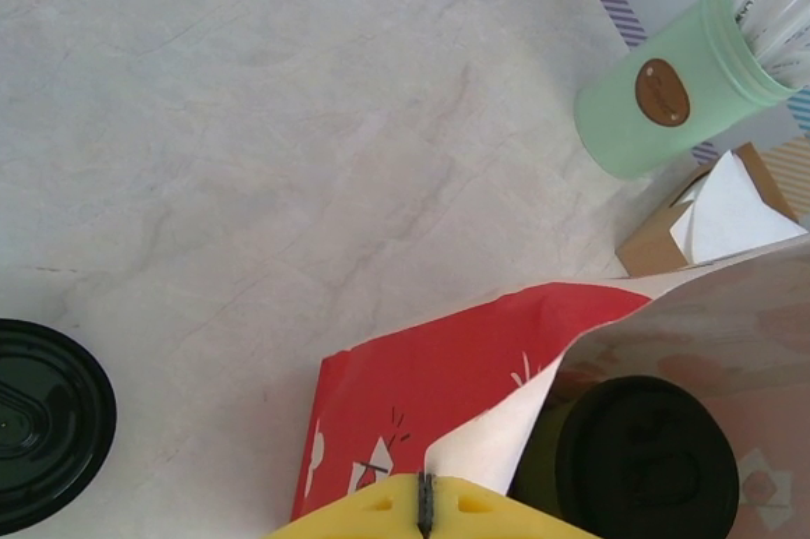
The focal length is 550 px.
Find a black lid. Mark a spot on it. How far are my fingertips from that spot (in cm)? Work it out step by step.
Where the fingertips would meet: at (428, 508), depth ≈ 9.3 cm
Black lid: at (48, 390), depth ≈ 25.0 cm
Ahead = object depth − fingertip depth = 25.0 − 9.3 = 15.7 cm
Right of the fingertips ≈ -17.4 cm
Down from the fingertips ≈ 0.6 cm
Total distance = √(ahead² + right² + down²) = √(15.7² + (-17.4)² + 0.6²) = 23.4 cm
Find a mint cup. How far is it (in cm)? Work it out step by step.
Location: (693, 81)
Edge pixels: (584, 142), (746, 45)
Size in the image = √((746 − 584)² + (142 − 45)²) = 189 px
Actual size ≈ 15.1 cm
Depth = focal length × actual size / size in the image = 550 × 15.1 / 189 = 43.9 cm
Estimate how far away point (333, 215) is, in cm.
36.9
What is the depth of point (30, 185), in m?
0.285
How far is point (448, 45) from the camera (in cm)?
46.4
